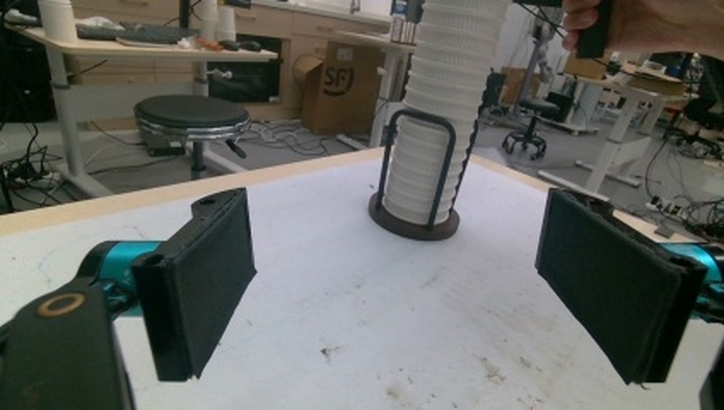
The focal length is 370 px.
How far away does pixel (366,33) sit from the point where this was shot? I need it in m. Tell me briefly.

Pixel (366,33) sits about 3.08 meters away.

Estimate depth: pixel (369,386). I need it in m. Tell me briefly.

About 0.23 meters from the camera.

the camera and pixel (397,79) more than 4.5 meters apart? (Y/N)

N

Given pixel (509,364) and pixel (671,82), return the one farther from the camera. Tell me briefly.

That would be pixel (671,82).

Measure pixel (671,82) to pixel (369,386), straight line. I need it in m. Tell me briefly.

Roughly 2.59 meters.

